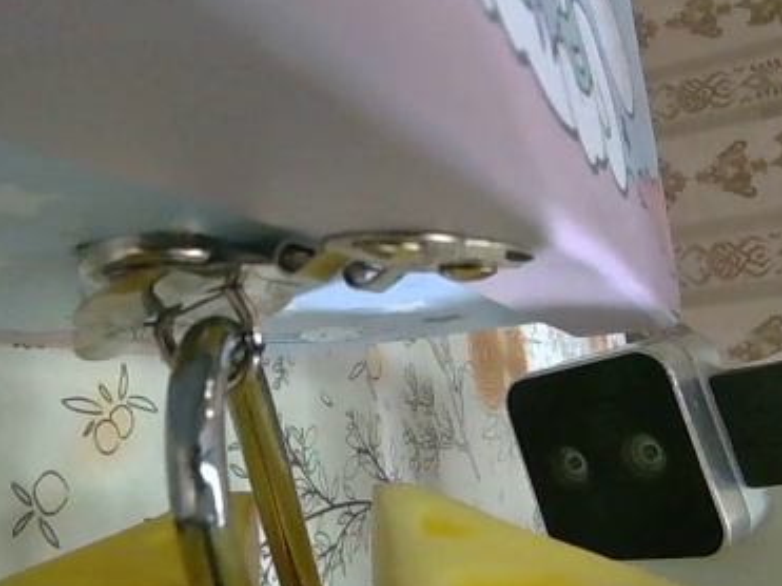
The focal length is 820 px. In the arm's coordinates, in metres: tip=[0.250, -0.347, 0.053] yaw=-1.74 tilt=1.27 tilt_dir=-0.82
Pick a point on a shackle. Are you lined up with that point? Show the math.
Shackle: pixel (201, 437)
Where the gripper would land if lowered vertically: (73, 537)
Gap right in the picture ~ -0.040 m, after correcting for the viewing angle (in raw pixels, the point is right of the landing spot)
Gap up in the picture ~ 0.004 m
Picture right, in the arm's axes = (cos(yaw), sin(yaw)) = (cos(-1.74), sin(-1.74)) = (-0.168, -0.986)
Picture up, in the arm's axes = (-sin(yaw), cos(yaw)) = (0.986, -0.168)
Move = gap right * picture right + gap up * picture up = -0.040 * (-0.168, -0.986) + 0.004 * (0.986, -0.168) = (0.011, 0.039) m
Goal = tip + move = (0.250, -0.347) + (0.011, 0.039) = (0.261, -0.308) m
Distance to move = sqrt(0.011**2 + 0.039**2) = 0.041 m
Lined up (within 0.02 m)? 0.041 >= 0.02, so no
